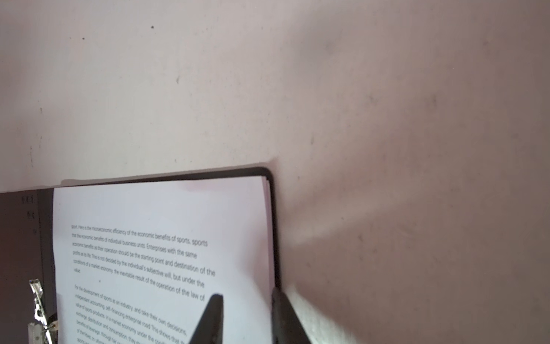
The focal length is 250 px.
what is distance between the spot at (253, 220) and the spot at (334, 141)
a: 46 mm
b: 118 mm
c: 74 mm
d: 29 mm

a: 46 mm

Could you check which is nearer to the camera, the spot at (77, 231) or the spot at (334, 141)?
a: the spot at (77, 231)
b: the spot at (334, 141)

b: the spot at (334, 141)

The spot at (253, 220) is how far from the camera?
a: 242 mm
b: 23 mm
c: 51 mm
d: 111 mm

d: 111 mm

I want to know how far the spot at (317, 92) is from the camera.
a: 35 mm
b: 98 mm
c: 21 mm
d: 59 mm

b: 98 mm

Work out how far the spot at (302, 291) is from the camera's viewpoint.
a: 58 mm
b: 103 mm
c: 18 mm
d: 32 mm

b: 103 mm

What's the depth of the spot at (232, 155) in this frame?
a: 54 mm
b: 116 mm

b: 116 mm

I want to know how far the spot at (210, 68) is from the camera.
a: 493 mm
b: 244 mm
c: 121 mm

c: 121 mm

